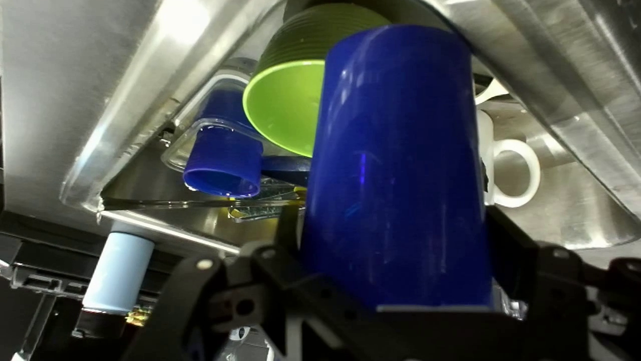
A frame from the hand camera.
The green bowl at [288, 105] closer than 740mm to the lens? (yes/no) yes
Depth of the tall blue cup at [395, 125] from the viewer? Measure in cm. 13.1cm
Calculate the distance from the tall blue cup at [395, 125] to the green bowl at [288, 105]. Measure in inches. 7.5in
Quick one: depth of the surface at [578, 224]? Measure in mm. 334mm
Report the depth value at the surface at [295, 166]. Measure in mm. 368mm
